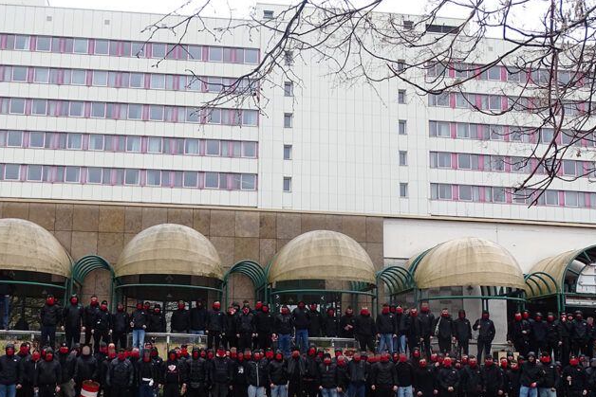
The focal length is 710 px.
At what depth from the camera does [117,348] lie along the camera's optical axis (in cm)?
1898

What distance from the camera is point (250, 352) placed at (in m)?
17.0

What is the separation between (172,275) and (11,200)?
6780mm

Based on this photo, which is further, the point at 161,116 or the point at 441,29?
the point at 161,116

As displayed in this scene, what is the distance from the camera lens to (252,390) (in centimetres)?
1632

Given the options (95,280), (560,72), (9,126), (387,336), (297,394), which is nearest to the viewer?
(560,72)

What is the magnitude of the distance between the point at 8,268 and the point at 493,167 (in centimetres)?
3908

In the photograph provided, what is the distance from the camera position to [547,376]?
17.6m

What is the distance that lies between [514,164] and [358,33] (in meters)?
2.36

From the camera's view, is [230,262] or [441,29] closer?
[441,29]

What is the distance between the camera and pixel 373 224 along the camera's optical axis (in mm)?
27986

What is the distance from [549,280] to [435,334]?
24.3 feet

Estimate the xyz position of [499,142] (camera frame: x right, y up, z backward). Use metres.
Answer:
(14.48, 3.97, -53.28)

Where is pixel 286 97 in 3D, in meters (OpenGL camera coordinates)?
(-0.86, 6.91, -49.28)

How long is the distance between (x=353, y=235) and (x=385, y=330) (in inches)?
300

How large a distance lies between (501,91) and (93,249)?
784 inches

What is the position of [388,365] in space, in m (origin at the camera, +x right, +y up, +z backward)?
(2.15, -3.99, -16.97)

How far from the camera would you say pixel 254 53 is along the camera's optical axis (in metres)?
51.5

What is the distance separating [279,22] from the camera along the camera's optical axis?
689 cm

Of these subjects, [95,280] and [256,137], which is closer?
[95,280]

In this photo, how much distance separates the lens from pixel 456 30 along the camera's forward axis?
6.45m

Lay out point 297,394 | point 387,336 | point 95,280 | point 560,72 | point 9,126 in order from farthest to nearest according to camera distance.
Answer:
point 9,126
point 95,280
point 387,336
point 297,394
point 560,72

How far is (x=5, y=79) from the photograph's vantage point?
159 feet
